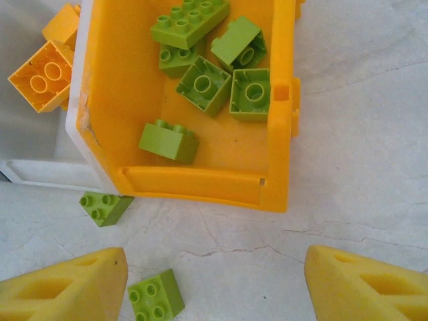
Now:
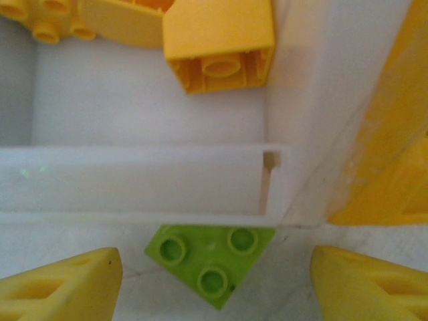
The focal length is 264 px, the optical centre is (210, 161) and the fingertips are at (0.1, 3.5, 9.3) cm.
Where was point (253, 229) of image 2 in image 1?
[107, 194]
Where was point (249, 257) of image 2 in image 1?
[108, 206]
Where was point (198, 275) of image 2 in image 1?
[91, 211]
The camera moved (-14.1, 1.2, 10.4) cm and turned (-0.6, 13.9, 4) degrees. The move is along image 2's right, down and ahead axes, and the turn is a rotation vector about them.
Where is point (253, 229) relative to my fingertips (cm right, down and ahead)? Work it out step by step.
In image 1: (107, 194)
Lens distortion: small
Without the rotation = (107, 194) rotated by (0.6, -13.9, -4) degrees = (27, 206)
Parallax in x = 27 − 253 = -226 px
Pixels from centre = 27 − 210 = -183 px
Depth = (focal length × move right − pixels from centre × move ahead) ÷ parallax = (264 × (-14.1) − (-183) × 10.4) ÷ (-226) = (-3722.4 − (-1903.2)) ÷ (-226) = -1819.2 ÷ (-226) = 8.0 cm
Right of the camera = (x − centre x) × depth ÷ focal length = (253 − 210) × 8.0 ÷ 264 = 1.3 cm
Down from the camera = (y − centre y) × depth ÷ focal length = (229 − 161) × 8.0 ÷ 264 = 2.1 cm
Offset = (right, down, depth) − fingertips = (1.3, 2.1, 8.0) − (0.1, 3.5, 9.3) = (1.2, -1.4, -1.3) cm
If I closed now, would that point be between the fingertips? no
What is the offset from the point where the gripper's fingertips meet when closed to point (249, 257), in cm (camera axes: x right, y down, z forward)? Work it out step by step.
In image 1: (108, 206)
Lens distortion: small
Without the rotation = (108, 206) rotated by (0.6, -13.9, -4) degrees = (29, 219)
Parallax in x = 29 − 249 = -220 px
Pixels from centre = 29 − 210 = -181 px
Depth = (focal length × move right − pixels from centre × move ahead) ÷ parallax = (264 × (-14.1) − (-181) × 10.4) ÷ (-220) = (-3722.4 − (-1882.4)) ÷ (-220) = -1840 ÷ (-220) = 8.4 cm
Right of the camera = (x − centre x) × depth ÷ focal length = (249 − 210) × 8.4 ÷ 264 = 1.2 cm
Down from the camera = (y − centre y) × depth ÷ focal length = (257 − 161) × 8.4 ÷ 264 = 3.1 cm
Offset = (right, down, depth) − fingertips = (1.2, 3.1, 8.4) − (0.1, 3.5, 9.3) = (1.1, -0.4, -0.9) cm
If I closed now, would that point be between the fingertips? yes
